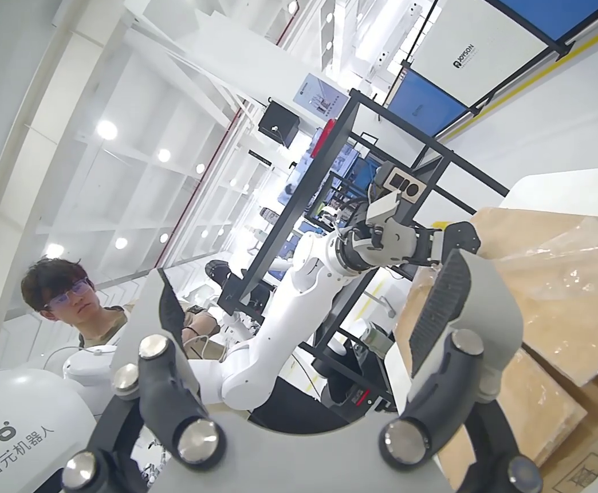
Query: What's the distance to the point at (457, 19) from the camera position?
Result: 183.2 cm
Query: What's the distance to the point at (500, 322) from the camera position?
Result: 7.2 cm
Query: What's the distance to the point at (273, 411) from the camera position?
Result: 87.1 cm
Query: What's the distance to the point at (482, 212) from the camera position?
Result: 38.4 cm
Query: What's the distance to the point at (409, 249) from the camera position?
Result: 34.0 cm
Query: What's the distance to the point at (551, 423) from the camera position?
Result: 14.9 cm
